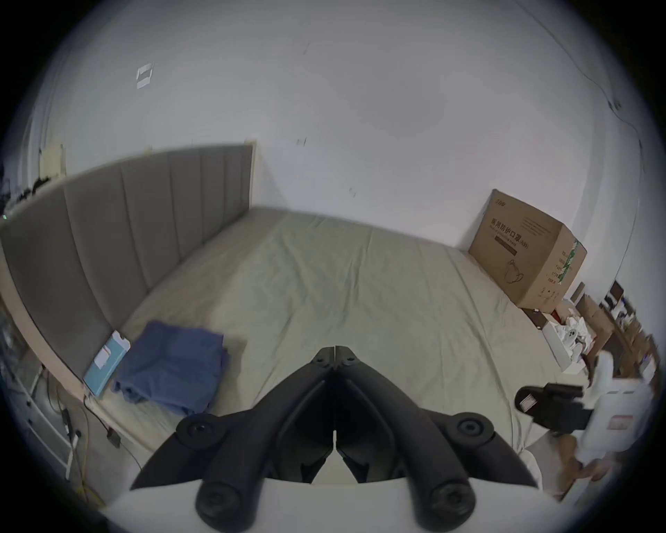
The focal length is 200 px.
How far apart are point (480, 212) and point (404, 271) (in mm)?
861

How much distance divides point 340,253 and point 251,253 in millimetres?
334

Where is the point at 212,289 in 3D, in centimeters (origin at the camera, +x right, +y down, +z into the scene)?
(-32.4, 6.0, 46.6)

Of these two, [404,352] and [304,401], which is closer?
[304,401]

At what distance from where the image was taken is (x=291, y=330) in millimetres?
422

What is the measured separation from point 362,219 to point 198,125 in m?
1.200

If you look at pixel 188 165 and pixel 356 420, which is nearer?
pixel 356 420

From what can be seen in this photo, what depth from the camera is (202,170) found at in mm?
525

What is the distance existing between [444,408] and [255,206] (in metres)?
1.231

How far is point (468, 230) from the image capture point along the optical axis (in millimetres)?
1128

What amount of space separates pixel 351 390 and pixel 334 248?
0.726 m

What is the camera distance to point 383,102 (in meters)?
0.766

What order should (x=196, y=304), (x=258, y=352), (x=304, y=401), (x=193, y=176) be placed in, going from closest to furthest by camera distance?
(x=304, y=401) < (x=258, y=352) < (x=196, y=304) < (x=193, y=176)

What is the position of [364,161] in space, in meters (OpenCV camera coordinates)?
(0.169, -0.569, 0.955)

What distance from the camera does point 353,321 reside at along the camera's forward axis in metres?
0.484

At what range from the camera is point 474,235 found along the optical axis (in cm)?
113.9

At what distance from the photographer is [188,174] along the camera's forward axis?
46.0 centimetres

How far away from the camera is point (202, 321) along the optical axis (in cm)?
37.6

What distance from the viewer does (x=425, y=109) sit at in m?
0.757

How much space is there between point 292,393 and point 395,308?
52.9 cm

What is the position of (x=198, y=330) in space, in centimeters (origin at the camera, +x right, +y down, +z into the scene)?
(-28.6, 13.5, 34.4)

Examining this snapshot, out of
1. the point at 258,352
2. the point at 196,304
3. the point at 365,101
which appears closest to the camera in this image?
the point at 258,352

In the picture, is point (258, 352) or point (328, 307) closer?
point (258, 352)
